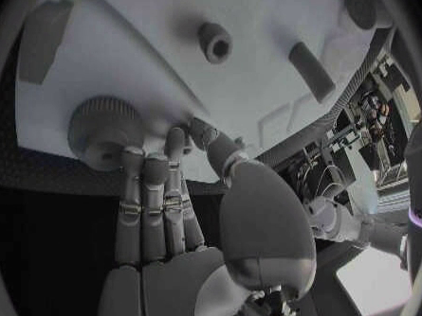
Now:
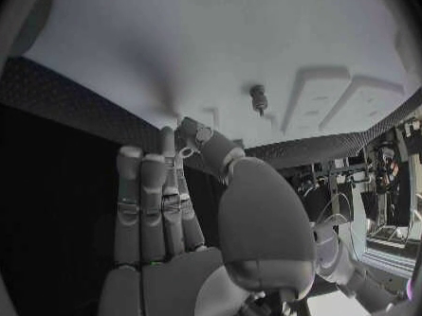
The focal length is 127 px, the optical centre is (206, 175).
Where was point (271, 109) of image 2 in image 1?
[249, 142]
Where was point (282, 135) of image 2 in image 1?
[263, 149]
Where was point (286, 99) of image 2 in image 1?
[257, 134]
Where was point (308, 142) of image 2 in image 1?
[286, 141]
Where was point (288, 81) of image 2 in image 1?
[254, 127]
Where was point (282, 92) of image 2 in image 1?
[252, 133]
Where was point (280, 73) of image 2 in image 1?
[248, 127]
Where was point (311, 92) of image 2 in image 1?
[270, 126]
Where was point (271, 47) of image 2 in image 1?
[240, 122]
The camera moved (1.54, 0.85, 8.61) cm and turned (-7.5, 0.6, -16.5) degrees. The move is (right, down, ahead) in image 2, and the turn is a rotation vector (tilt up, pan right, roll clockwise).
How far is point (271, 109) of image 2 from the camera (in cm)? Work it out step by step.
Same point in image 1: (249, 142)
Lens distortion: too large to triangulate
Depth by eye: about 12.9 cm
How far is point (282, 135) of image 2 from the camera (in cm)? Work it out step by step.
Same point in image 1: (263, 149)
Lens distortion: too large to triangulate
Depth by eye: about 19.9 cm
